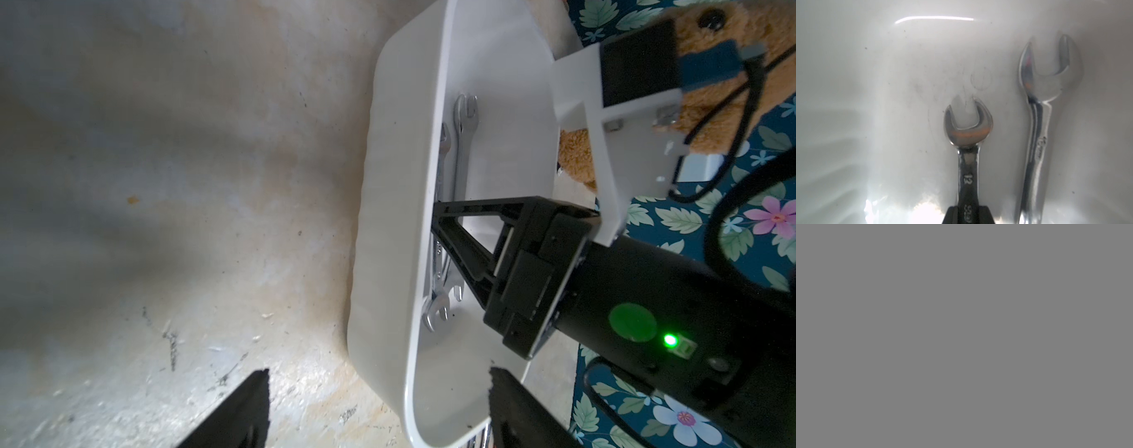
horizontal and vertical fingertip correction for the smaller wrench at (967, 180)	Right 0.4 cm; up 2.6 cm
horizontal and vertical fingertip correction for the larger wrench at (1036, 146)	Right 4.3 cm; up 3.9 cm
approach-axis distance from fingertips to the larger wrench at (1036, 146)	1.4 cm
